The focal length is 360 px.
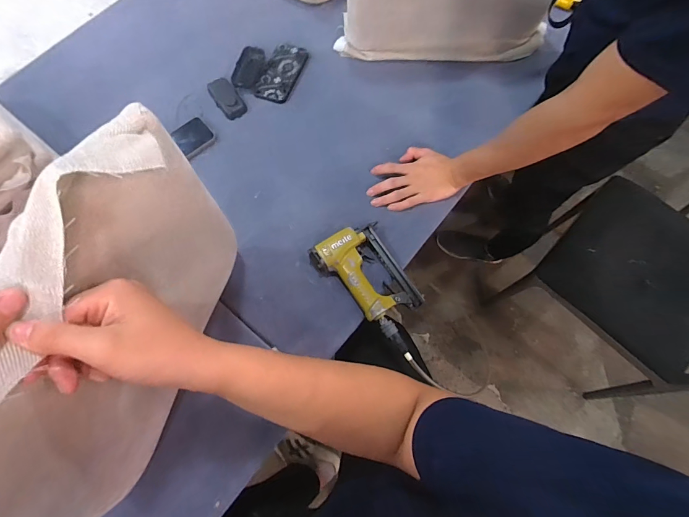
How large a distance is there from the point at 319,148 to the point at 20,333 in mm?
628

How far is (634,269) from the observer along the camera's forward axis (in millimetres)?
1095

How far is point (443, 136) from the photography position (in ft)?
2.674

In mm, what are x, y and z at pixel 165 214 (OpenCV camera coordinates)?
(-186, -45, 379)

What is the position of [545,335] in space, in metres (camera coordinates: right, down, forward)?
(0.778, 0.298, 1.409)

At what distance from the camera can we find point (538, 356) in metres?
1.396

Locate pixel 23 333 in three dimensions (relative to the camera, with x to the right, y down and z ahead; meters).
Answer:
(-0.230, 0.054, 0.261)

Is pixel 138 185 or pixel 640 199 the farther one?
pixel 640 199

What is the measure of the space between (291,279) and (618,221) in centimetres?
99.9

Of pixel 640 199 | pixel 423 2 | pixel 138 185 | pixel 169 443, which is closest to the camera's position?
pixel 138 185

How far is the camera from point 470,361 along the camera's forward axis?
141.0 centimetres

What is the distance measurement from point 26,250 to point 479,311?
144.3 centimetres

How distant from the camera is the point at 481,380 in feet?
4.515

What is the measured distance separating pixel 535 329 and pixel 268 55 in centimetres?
132.1

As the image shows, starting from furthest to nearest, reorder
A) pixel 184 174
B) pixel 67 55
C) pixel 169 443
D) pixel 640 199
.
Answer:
pixel 640 199 > pixel 67 55 > pixel 169 443 > pixel 184 174

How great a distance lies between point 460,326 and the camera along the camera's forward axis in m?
1.452

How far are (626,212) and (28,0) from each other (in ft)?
6.703

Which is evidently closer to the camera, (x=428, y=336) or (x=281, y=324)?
(x=281, y=324)

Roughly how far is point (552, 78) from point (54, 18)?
1.540m

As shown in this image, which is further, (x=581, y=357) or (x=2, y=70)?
(x=581, y=357)

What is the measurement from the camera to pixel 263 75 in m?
0.855

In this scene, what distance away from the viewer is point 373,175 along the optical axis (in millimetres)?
754

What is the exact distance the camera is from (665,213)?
1010 mm
